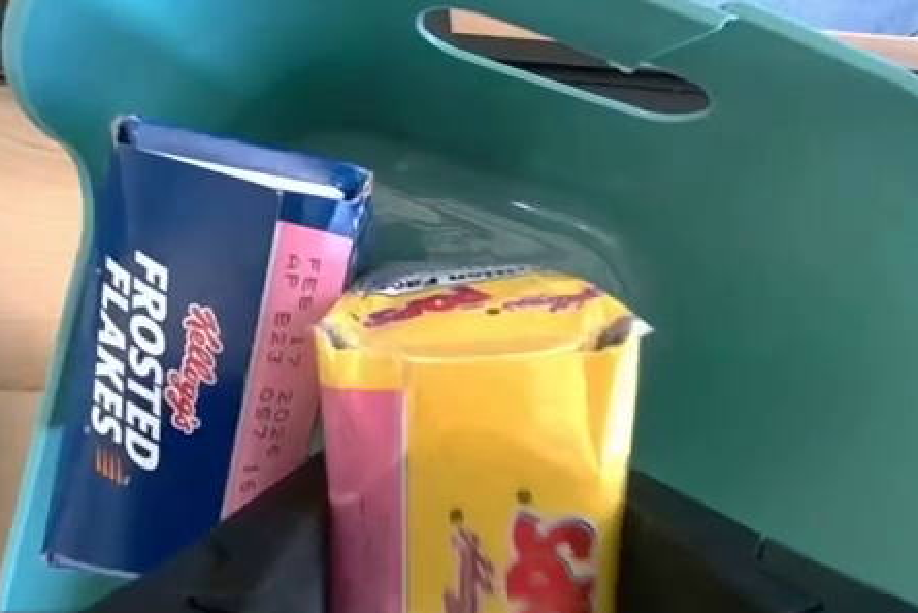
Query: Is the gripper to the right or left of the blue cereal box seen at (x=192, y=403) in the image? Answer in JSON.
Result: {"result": "right"}
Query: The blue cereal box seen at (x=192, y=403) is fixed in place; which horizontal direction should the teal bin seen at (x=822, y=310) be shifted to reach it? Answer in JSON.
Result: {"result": "left"}
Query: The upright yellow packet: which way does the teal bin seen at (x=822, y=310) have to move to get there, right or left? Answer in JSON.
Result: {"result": "left"}
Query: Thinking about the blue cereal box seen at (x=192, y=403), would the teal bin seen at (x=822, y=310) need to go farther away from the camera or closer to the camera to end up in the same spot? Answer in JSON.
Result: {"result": "closer"}
